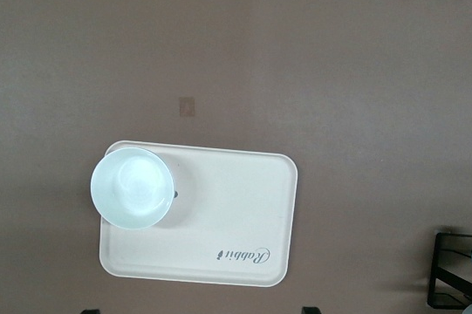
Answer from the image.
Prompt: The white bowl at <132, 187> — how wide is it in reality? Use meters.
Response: 0.118 m

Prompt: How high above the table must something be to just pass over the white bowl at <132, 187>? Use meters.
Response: 0.056 m

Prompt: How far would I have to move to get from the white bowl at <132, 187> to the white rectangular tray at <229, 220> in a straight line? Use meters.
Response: 0.164 m

